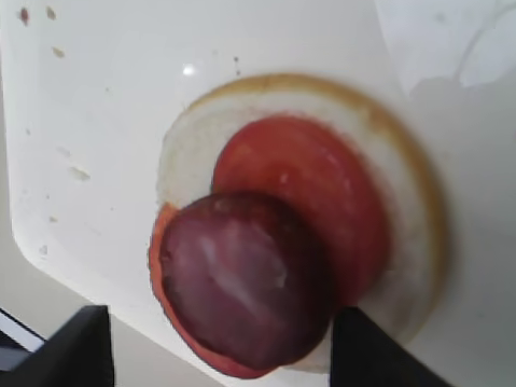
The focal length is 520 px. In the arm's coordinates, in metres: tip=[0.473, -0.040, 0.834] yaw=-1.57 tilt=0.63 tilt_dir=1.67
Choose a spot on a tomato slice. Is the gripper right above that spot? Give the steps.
Tomato slice: pixel (286, 156)
Going straight down, the gripper lands at: (261, 310)
Offset right in the image ≈ -0.007 m (as if seen from straight overhead; perspective puts the point's pixel right of the landing spot)
Offset up in the image ≈ 0.034 m
Image right, in the arm's axes = (cos(yaw), sin(yaw)) = (cos(-1.57), sin(-1.57)) = (0.001, -1.000)
Image up, in the arm's axes = (-sin(yaw), cos(yaw)) = (1.000, 0.001)
Move = offset right * image right + offset up * image up = -0.007 * (0.001, -1.000) + 0.034 * (1.000, 0.001) = (0.034, 0.007) m
Goal = tip + move = (0.473, -0.040) + (0.034, 0.007) = (0.507, -0.033) m
Distance to move = sqrt(0.034^2 + 0.007^2) = 0.035 m
Lined up (within 0.02 m)? 0.035 >= 0.02, so no
